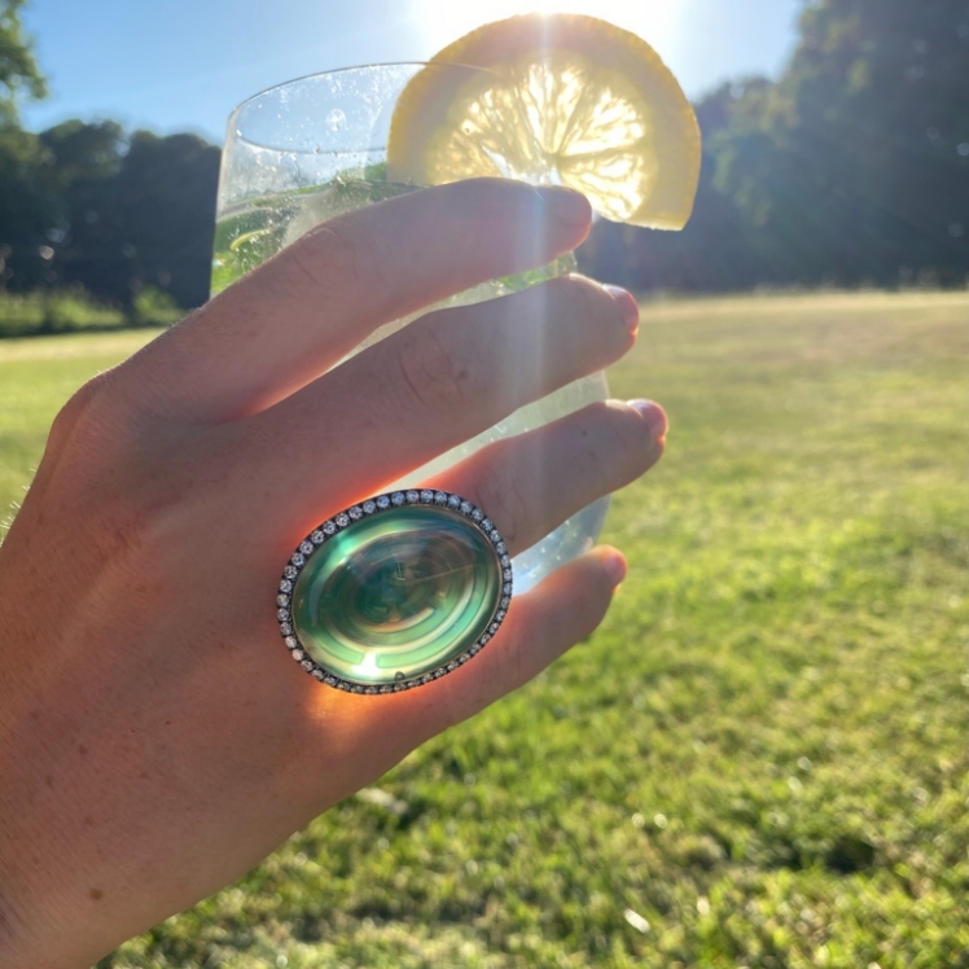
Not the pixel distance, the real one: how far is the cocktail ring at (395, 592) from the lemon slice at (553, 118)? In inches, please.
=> Close to 3.9 in.
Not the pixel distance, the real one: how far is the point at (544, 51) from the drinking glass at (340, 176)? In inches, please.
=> Close to 1.8 in.
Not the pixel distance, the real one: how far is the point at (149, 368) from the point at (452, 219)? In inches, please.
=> Close to 2.2 in.
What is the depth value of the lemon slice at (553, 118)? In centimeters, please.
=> It's roughly 25.3 cm from the lens.
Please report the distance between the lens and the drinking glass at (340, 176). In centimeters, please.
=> Close to 24.5 cm.
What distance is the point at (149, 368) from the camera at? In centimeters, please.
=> Its depth is about 21.4 cm.
